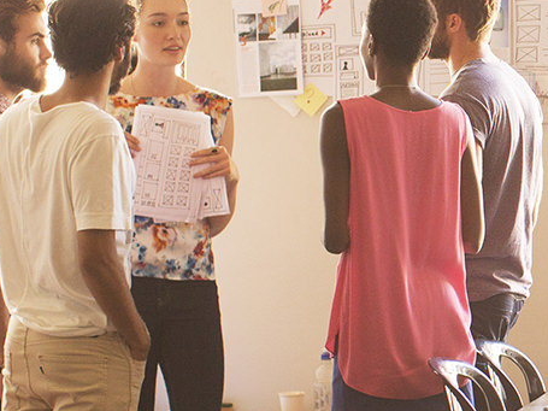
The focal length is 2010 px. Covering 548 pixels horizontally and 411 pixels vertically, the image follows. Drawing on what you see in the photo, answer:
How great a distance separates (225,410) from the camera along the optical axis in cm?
683

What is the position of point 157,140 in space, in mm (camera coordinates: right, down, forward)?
(-273, -152, 4691)

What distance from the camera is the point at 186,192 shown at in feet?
15.5

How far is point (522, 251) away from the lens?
461 centimetres

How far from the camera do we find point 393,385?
380 centimetres

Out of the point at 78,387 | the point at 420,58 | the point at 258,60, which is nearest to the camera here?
the point at 78,387

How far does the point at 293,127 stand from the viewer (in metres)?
6.87

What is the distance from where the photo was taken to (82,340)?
3.47m

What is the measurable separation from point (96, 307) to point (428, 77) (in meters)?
3.37

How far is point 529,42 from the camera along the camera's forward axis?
668cm

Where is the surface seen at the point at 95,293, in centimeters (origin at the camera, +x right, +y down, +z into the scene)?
(-31, 15, 345)

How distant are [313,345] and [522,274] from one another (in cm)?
234

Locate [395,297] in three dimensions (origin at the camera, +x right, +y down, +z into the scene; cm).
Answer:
(23, 17, 381)

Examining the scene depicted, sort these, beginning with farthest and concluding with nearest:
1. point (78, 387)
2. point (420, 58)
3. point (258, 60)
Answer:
point (258, 60) > point (420, 58) > point (78, 387)

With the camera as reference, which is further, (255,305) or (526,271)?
(255,305)

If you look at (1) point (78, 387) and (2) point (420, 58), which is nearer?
(1) point (78, 387)

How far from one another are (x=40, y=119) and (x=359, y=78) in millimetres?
3370

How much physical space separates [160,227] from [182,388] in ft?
1.25

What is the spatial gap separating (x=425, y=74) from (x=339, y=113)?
2921mm

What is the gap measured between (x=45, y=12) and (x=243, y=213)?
7.95ft

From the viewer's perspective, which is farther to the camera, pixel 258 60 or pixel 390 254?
pixel 258 60

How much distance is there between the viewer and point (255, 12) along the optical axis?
269 inches

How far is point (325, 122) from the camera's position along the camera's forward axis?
3.86 metres
